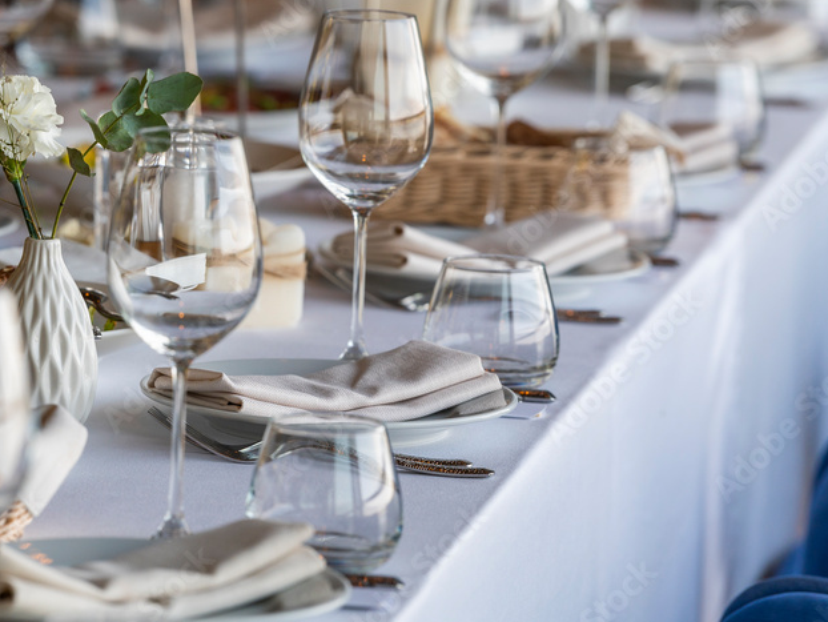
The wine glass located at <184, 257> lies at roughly 129 centimeters from the camera.
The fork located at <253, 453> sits 145 centimeters from the camera.
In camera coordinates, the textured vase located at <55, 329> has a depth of 144 centimeters.
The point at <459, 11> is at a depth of 189 centimeters.
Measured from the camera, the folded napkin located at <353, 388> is 149 centimeters away.
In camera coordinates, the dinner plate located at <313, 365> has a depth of 157 centimeters.
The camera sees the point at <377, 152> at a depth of 153 centimeters.
